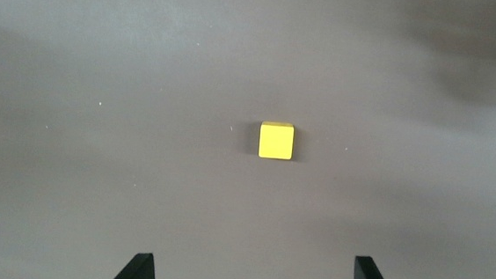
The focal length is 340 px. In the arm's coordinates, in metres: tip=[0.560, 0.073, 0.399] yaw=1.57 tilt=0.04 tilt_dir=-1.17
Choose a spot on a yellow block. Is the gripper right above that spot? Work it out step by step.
Yellow block: at (276, 135)
Going straight down, the gripper lands at: (279, 148)
Error right in the picture ≈ -0.003 m
Error up in the picture ≈ 0.021 m
Picture right, in the arm's axes = (cos(yaw), sin(yaw)) = (cos(1.57), sin(1.57)) = (0.001, 1.000)
Picture up, in the arm's axes = (-sin(yaw), cos(yaw)) = (-1.000, 0.001)
Move = error right × picture right + error up × picture up = -0.003 × (0.001, 1.000) + 0.021 × (-1.000, 0.001) = (-0.021, -0.003) m
New position = tip + move = (0.560, 0.073) + (-0.021, -0.003) = (0.539, 0.070) m
Length of the move = √((-0.021)² + (-0.003)²) = 0.021 m
Lined up (within 0.02 m)? 0.021 ≥ 0.02, so no
